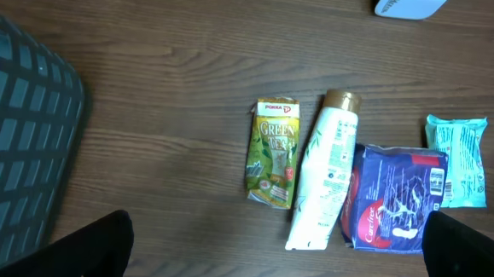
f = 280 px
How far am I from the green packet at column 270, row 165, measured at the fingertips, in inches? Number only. 9.9
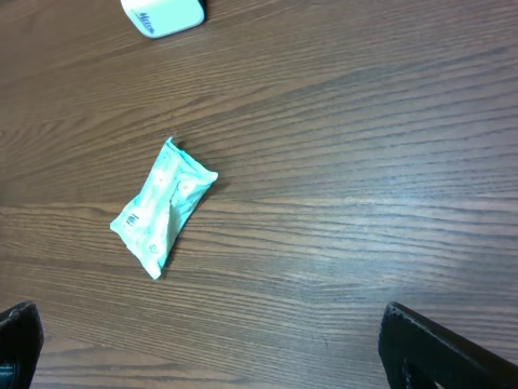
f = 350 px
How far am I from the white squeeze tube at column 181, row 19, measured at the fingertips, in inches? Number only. 15.6
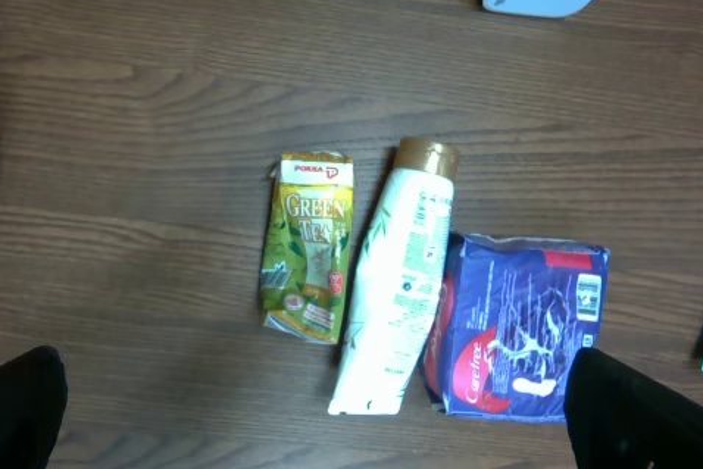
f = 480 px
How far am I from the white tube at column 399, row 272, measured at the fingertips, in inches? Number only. 10.6
